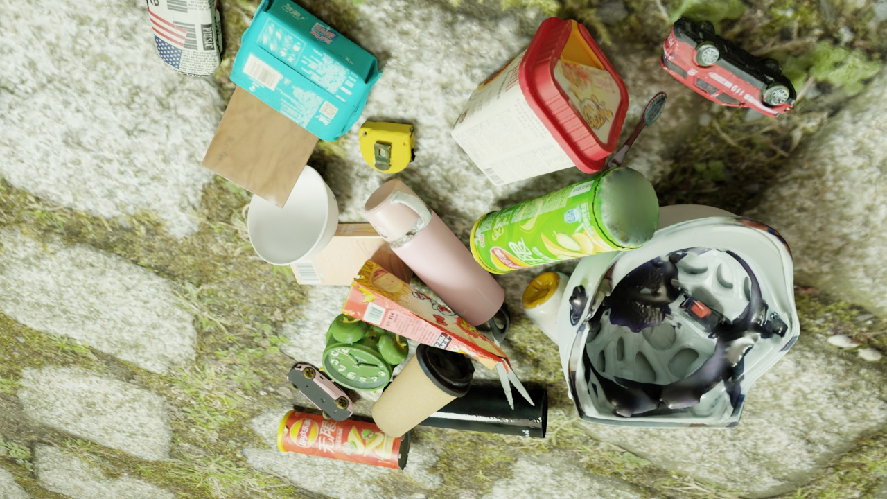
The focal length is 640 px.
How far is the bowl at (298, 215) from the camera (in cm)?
73.9
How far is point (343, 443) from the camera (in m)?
1.042
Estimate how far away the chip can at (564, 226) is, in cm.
61.7
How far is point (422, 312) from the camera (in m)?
0.719
